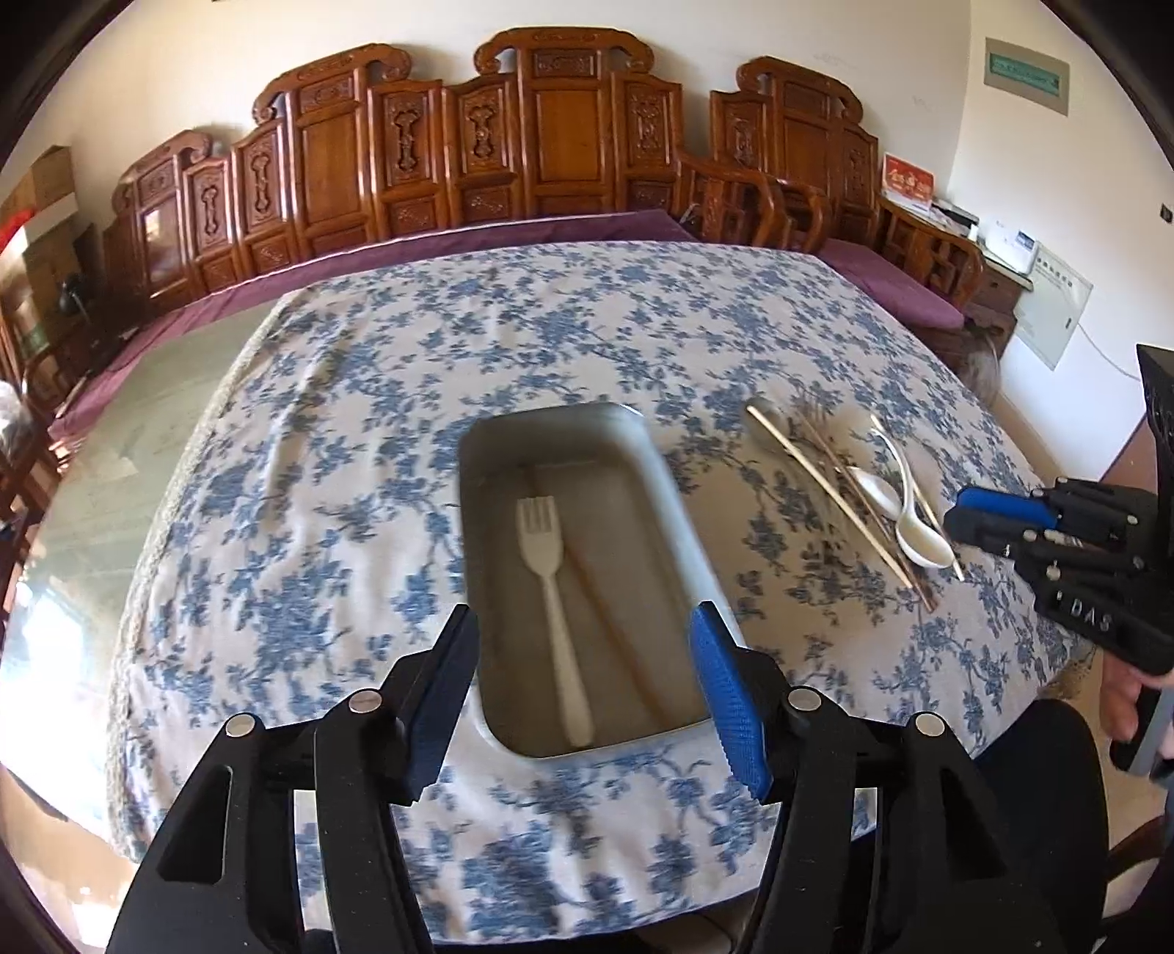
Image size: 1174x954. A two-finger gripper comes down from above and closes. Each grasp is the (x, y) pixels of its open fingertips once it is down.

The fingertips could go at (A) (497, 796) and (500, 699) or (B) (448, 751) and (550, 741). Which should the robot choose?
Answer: A

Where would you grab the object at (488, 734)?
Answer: [[574, 792], [577, 733]]

